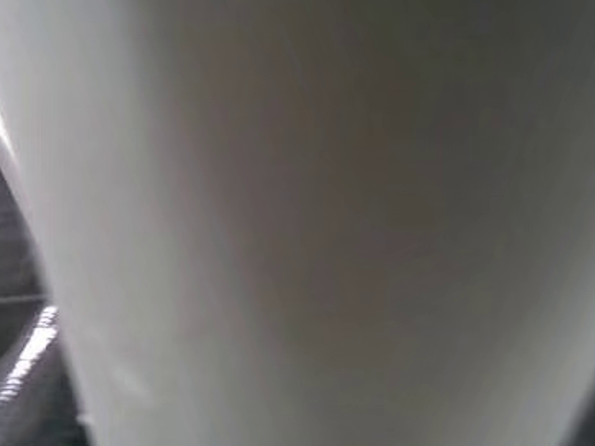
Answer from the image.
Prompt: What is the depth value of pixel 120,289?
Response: about 52 millimeters

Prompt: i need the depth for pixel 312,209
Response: about 41 millimeters

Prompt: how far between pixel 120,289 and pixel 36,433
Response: about 17 millimeters

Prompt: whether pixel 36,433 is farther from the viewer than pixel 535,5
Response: yes

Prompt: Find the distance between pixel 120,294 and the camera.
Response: about 53 millimeters

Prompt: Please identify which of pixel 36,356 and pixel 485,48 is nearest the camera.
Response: pixel 485,48

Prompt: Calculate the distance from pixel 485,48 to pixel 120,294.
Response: about 33 millimeters

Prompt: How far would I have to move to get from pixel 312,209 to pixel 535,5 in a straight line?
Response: about 17 millimeters

